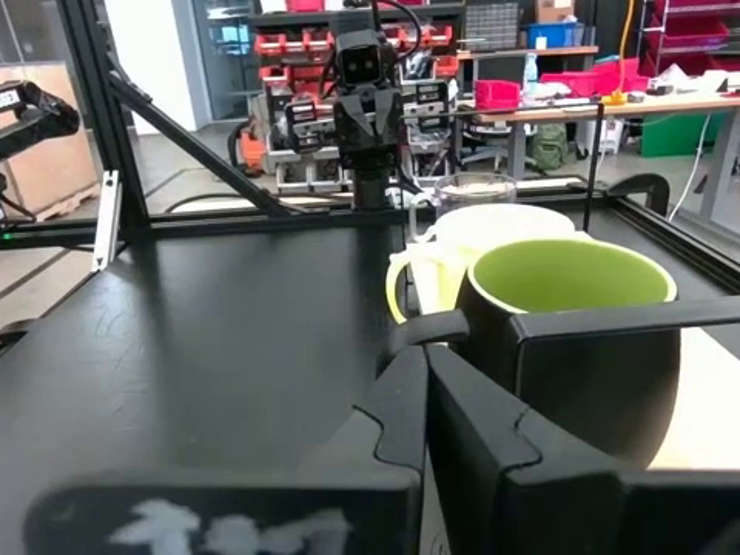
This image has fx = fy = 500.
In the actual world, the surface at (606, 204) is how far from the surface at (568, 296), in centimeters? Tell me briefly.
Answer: About 54.4 centimetres, straight-line.
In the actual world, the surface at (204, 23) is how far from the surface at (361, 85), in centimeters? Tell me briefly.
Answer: About 501.5 centimetres, straight-line.
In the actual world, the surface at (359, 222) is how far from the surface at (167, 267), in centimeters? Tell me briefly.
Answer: About 26.2 centimetres, straight-line.
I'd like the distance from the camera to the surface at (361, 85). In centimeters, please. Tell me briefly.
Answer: 54.2 centimetres, roughly.
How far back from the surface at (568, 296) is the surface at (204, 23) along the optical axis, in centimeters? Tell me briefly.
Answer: The surface at (204, 23) is 454.5 centimetres farther back.
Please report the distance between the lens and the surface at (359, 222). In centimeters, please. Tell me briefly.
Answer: About 71.7 centimetres.
